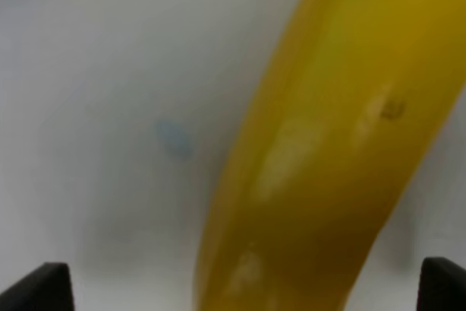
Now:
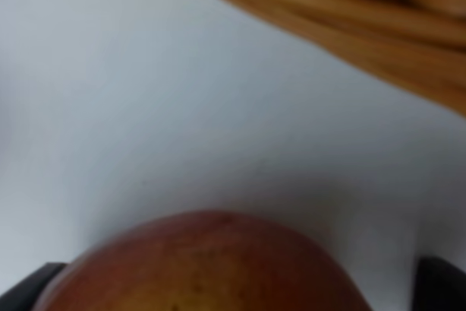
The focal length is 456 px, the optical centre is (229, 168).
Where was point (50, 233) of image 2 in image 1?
out of view
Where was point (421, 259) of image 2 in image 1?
on the gripper
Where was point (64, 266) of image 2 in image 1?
on the gripper
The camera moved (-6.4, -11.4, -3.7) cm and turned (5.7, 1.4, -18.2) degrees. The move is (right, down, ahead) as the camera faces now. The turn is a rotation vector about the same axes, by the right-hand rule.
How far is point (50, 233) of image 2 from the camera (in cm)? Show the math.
In image 1: out of view, so can't triangulate
Depth by eye ≈ 13.1 cm
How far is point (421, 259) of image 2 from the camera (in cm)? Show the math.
In image 1: it moves with the camera, so can't triangulate
Depth by eye ≈ 11.9 cm
